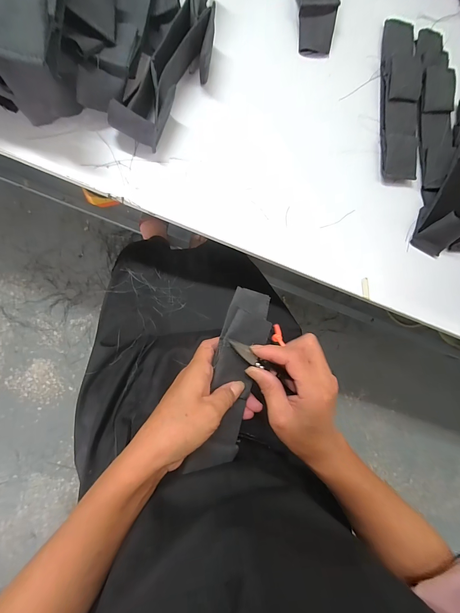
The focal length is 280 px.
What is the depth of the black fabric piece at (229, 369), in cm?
27.0
